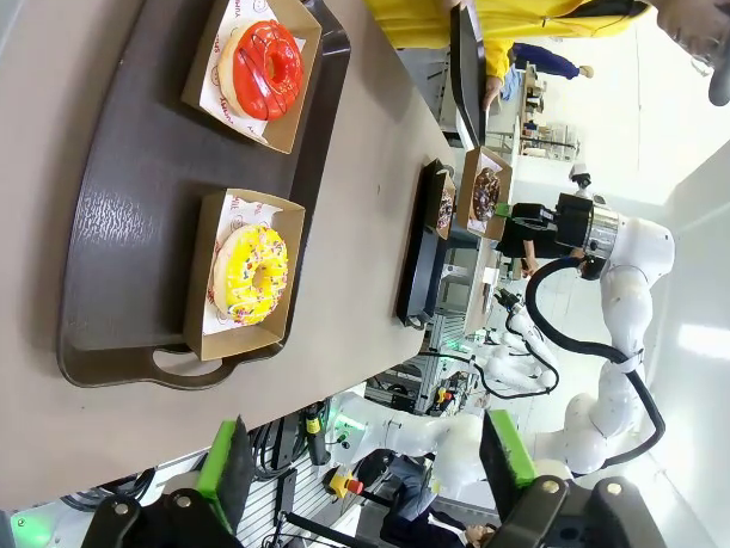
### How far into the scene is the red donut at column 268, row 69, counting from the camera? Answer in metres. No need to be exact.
about 0.34m

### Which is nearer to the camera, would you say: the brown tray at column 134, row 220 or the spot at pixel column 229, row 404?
the brown tray at column 134, row 220

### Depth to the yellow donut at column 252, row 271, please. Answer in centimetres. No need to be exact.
about 38cm

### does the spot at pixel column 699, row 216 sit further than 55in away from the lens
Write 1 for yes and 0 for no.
1

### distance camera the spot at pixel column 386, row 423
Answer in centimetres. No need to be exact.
about 109cm

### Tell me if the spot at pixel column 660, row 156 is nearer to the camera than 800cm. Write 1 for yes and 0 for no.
1

